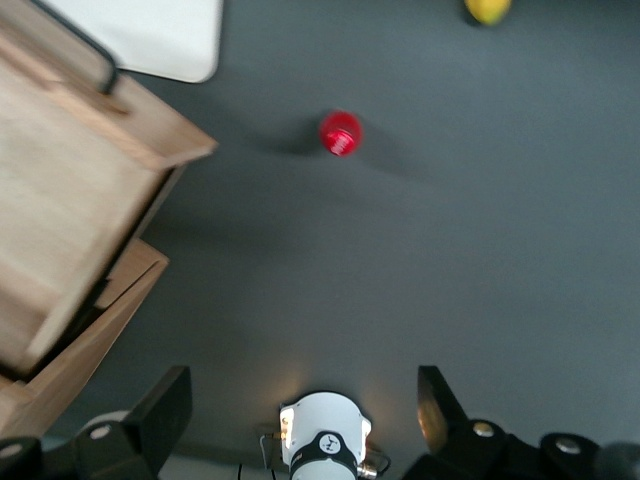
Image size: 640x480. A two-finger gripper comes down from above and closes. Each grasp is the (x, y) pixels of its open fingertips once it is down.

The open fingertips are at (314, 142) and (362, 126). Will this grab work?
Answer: Yes

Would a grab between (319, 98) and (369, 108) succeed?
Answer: No

